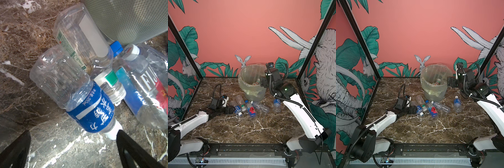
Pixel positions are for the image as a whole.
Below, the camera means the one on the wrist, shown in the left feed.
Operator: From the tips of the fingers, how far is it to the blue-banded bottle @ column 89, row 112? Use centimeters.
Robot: I'd put it at 3.6 centimeters.
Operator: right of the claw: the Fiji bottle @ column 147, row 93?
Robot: Yep
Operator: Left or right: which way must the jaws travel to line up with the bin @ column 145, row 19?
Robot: Right, that's it.
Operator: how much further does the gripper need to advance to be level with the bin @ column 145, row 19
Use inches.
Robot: 4.9 inches in the pointing direction.
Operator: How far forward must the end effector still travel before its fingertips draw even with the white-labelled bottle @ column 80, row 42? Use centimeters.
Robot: About 9.3 centimeters, forward only.
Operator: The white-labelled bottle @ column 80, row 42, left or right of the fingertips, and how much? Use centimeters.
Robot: From here, 1.4 centimeters right.
